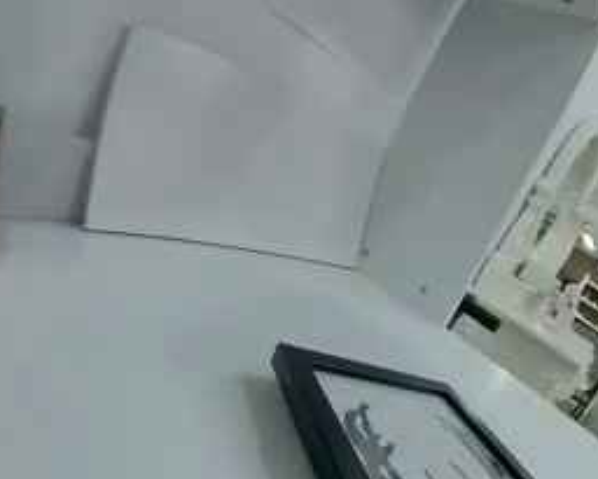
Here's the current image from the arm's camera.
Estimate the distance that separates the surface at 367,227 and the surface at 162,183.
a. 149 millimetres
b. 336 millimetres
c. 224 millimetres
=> b. 336 millimetres
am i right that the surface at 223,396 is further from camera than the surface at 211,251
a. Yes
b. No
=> b. No
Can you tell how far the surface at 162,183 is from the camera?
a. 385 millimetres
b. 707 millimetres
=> a. 385 millimetres
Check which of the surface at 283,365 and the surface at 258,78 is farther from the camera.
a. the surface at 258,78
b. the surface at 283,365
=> a. the surface at 258,78
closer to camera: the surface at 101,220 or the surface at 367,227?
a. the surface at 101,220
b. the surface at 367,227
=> a. the surface at 101,220
